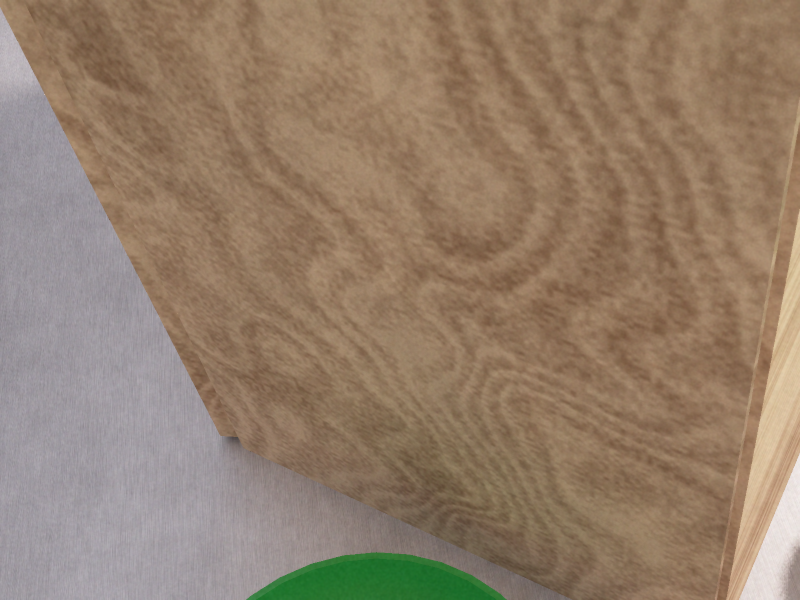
deeper of point column 148, row 319 and point column 689, row 501 ... point column 148, row 319
deeper of point column 207, row 274 and point column 790, row 189 ... point column 207, row 274
deeper of point column 167, row 281 and point column 72, row 550 ... point column 72, row 550
Euclidean distance point column 737, row 79 to point column 207, row 274 ... 26 cm
point column 737, row 79 depth ... 25 cm
